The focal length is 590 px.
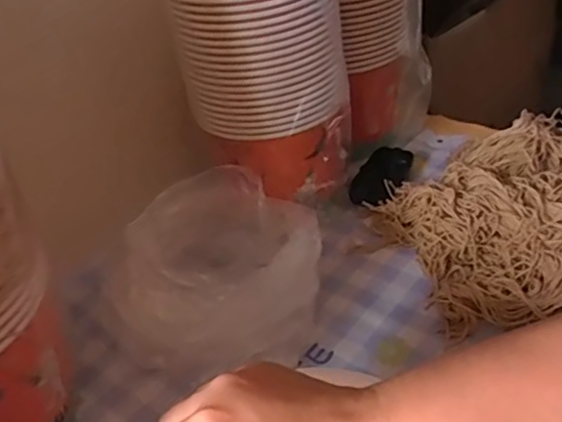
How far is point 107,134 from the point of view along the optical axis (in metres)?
0.739

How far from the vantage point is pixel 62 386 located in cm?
49.4

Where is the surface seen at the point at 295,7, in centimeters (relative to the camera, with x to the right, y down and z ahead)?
(1.3, -18.2, 53.0)

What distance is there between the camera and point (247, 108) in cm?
58.3

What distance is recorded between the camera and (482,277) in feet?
1.796

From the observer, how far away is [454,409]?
0.254 meters

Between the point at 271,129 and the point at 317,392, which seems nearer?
the point at 317,392

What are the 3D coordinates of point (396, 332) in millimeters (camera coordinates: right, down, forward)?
(108, 113, 545)

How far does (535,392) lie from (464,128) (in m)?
0.651

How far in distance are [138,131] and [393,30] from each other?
0.333m

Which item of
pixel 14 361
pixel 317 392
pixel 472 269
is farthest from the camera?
pixel 472 269

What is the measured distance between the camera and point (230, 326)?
18.87 inches

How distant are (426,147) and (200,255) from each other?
14.53 inches

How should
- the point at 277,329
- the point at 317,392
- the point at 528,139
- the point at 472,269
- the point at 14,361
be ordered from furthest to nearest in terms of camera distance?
the point at 528,139 → the point at 472,269 → the point at 277,329 → the point at 14,361 → the point at 317,392

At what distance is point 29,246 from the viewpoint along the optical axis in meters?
0.425

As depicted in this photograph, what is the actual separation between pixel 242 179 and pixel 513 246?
0.893 feet

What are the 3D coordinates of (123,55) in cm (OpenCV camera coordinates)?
(-17.7, -17.5, 67.4)

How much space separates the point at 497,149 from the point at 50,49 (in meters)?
0.523

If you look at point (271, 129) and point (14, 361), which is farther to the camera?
point (271, 129)

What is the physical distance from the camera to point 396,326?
1.806 feet

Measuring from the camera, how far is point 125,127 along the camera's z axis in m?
0.726

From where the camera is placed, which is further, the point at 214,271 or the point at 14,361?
the point at 214,271

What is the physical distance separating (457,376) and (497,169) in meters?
0.418
